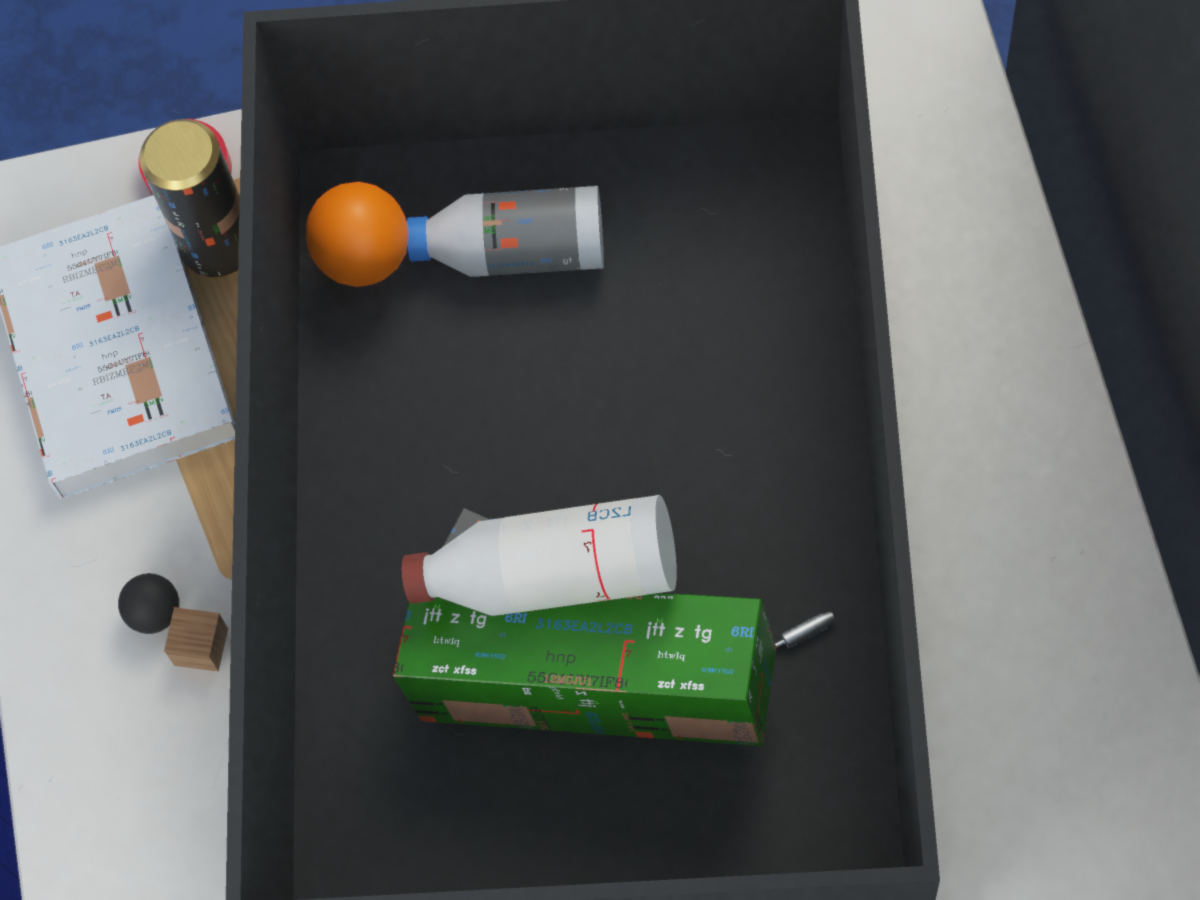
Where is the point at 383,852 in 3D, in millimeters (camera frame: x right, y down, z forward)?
(-137, 254, 1623)

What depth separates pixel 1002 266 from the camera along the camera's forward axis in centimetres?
176.1

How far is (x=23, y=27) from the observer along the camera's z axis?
2.986m

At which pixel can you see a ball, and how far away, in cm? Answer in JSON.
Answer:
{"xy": [148, 603], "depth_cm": 166.3}

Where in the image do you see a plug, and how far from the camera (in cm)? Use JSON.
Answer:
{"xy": [806, 630], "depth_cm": 165.2}

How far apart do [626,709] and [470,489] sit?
22.9 centimetres

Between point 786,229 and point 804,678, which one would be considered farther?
point 786,229

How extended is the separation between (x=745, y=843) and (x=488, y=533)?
0.261 meters

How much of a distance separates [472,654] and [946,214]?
1.568 feet

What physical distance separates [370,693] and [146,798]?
0.158 metres

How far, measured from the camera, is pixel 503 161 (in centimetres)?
181.6

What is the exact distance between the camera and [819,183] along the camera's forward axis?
1792 millimetres

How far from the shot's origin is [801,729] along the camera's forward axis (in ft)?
5.370

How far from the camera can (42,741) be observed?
167.1 cm

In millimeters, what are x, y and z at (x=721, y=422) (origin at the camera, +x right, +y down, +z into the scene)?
(82, -18, 1725)

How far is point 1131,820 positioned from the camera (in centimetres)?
160.3

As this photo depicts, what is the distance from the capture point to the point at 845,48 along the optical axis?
1685mm

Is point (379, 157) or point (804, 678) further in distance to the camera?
point (379, 157)
